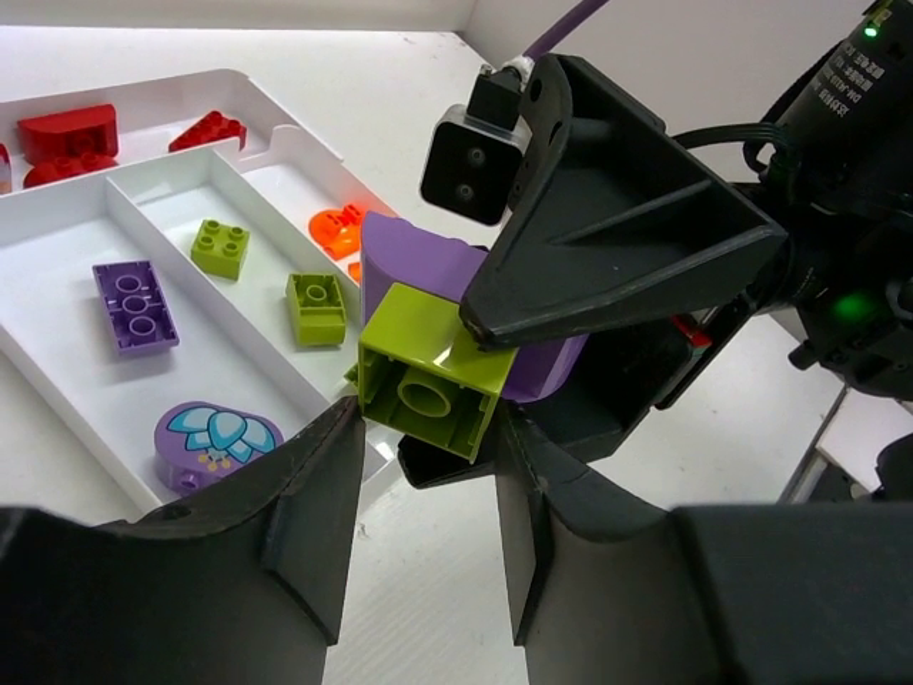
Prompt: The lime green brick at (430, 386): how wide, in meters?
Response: 0.033

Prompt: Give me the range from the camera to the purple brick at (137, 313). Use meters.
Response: 0.316

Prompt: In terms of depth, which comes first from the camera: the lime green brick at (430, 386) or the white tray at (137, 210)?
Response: lime green brick

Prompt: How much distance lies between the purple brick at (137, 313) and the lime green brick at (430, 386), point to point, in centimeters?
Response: 25.7

